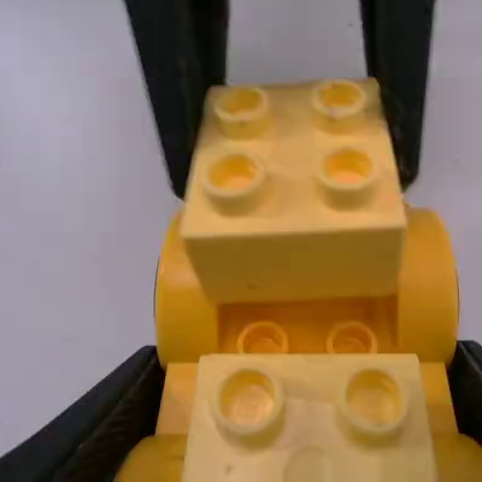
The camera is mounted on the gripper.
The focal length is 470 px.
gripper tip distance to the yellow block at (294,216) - 1.7 inches.
